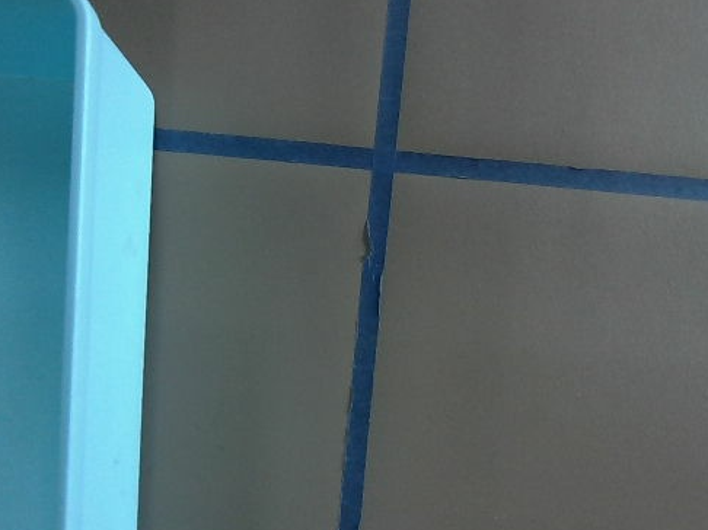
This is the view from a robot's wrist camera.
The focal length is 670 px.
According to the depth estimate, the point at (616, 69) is 0.310 metres from the camera.
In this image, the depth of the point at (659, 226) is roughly 0.313 metres.
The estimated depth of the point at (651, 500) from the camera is 0.318 metres.
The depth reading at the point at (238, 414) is 0.316 metres.
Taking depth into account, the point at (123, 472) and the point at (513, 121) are 0.229 metres apart.
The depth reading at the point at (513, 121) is 0.310 metres.
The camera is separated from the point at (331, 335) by 0.314 metres.
